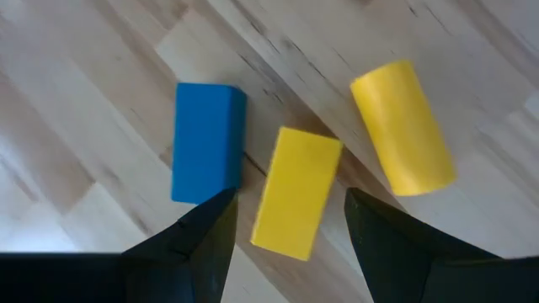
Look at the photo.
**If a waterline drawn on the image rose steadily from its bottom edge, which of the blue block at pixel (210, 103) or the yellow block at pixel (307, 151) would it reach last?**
the blue block

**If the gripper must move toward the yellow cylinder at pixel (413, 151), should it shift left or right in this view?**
right

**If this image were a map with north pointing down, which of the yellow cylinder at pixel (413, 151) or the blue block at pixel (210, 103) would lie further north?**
the yellow cylinder

